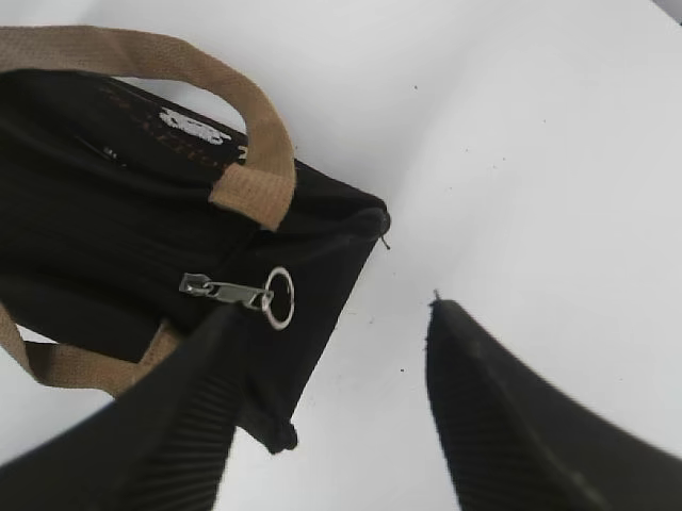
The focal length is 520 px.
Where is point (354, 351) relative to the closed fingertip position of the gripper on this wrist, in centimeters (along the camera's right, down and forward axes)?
(0.9, 5.6, 24.5)

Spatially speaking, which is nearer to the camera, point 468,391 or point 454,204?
point 468,391

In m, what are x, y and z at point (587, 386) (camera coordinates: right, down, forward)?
(0.176, 0.109, 0.379)

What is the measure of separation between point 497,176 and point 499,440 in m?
0.317

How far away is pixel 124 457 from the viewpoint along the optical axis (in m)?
0.066

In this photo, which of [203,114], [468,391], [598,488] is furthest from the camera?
[203,114]

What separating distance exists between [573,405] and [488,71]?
0.331 m

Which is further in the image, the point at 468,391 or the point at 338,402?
the point at 338,402

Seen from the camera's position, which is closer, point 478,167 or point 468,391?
point 468,391

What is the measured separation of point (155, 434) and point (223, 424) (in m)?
0.031

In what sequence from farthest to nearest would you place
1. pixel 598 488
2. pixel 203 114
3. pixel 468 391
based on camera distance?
pixel 203 114 → pixel 468 391 → pixel 598 488

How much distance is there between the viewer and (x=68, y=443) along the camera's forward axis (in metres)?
0.069

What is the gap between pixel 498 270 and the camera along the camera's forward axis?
0.374 metres

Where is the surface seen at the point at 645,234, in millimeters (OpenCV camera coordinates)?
(218, -1, 381)

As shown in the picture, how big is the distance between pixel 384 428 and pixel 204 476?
0.982ft

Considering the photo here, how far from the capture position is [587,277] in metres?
0.379

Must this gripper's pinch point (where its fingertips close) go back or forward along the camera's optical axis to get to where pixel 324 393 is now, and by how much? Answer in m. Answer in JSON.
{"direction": "forward", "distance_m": 0.244}

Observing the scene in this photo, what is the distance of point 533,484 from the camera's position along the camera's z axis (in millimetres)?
63

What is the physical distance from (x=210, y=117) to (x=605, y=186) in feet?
0.924

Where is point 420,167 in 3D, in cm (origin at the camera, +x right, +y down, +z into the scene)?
(5.4, -4.8, 36.8)

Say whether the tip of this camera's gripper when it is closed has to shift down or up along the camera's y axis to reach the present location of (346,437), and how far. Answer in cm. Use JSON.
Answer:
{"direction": "down", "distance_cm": 11.5}

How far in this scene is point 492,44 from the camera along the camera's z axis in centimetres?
37.0

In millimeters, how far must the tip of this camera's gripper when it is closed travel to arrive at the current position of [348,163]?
255

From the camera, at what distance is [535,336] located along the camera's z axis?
0.376m

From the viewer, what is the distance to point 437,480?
1.215 feet

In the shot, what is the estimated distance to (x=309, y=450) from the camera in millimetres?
364

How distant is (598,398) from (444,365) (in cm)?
33.3
